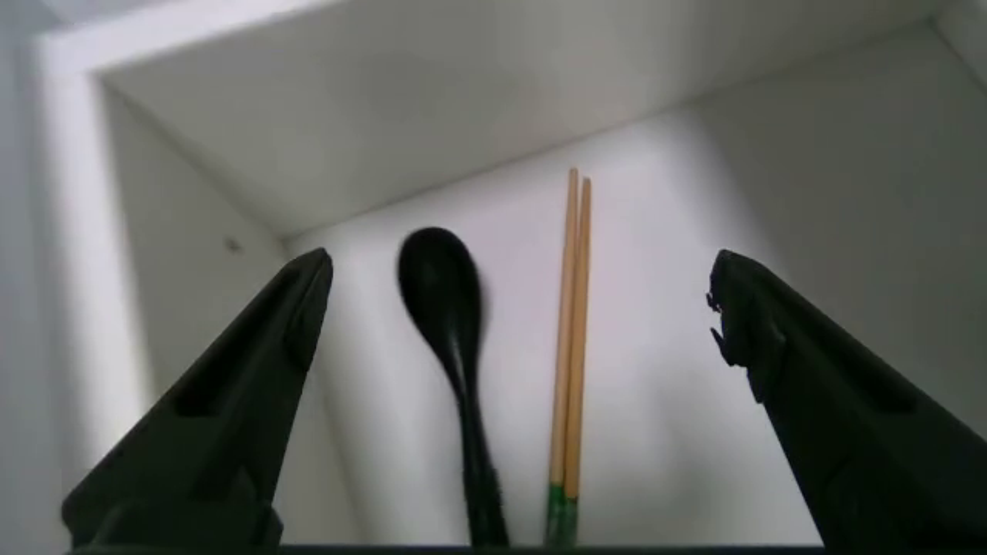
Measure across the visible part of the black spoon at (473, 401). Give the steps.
Real size ~ 12.7 cm
Edge pixels: (424, 228), (502, 504)
Size in the image = sqrt((502 - 424)**2 + (504 - 228)**2) = 287 px
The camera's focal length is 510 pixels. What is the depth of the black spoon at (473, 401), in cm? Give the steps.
Depth = focal length * real size / size in the image = 510 * 12.7 / 287 = 22.6 cm
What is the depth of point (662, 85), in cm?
24.1
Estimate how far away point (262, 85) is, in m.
0.169
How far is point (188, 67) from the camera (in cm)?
15.5
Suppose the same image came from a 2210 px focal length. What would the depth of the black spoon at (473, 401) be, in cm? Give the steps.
Depth = focal length * real size / size in the image = 2210 * 12.7 / 287 = 97.8 cm
